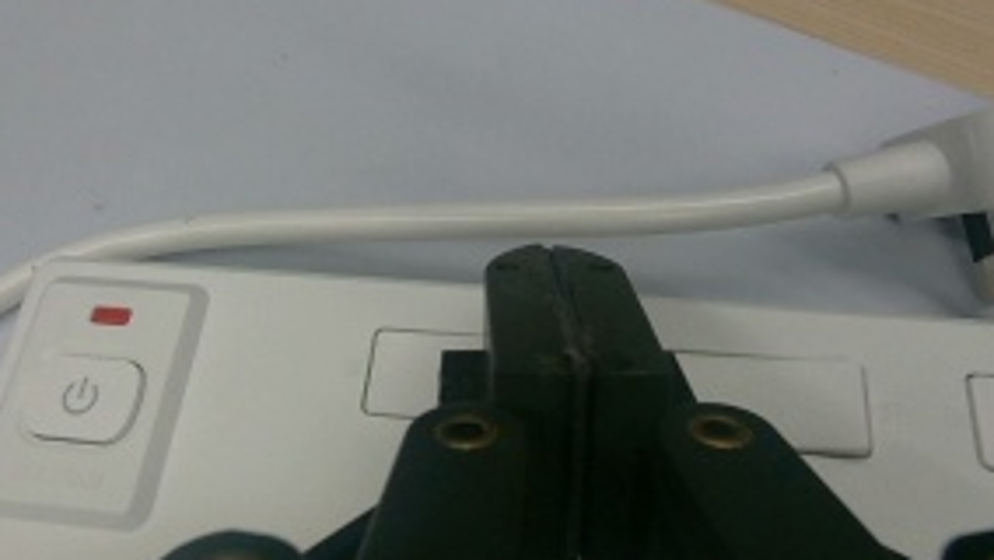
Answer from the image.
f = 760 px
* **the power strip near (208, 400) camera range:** 12 centimetres
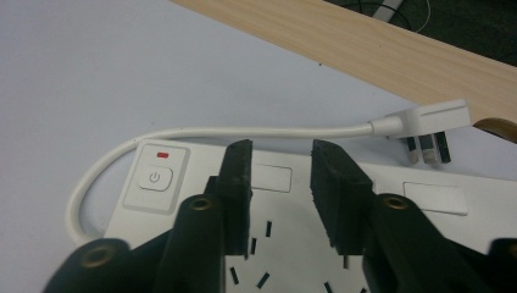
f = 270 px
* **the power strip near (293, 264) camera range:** 12 centimetres
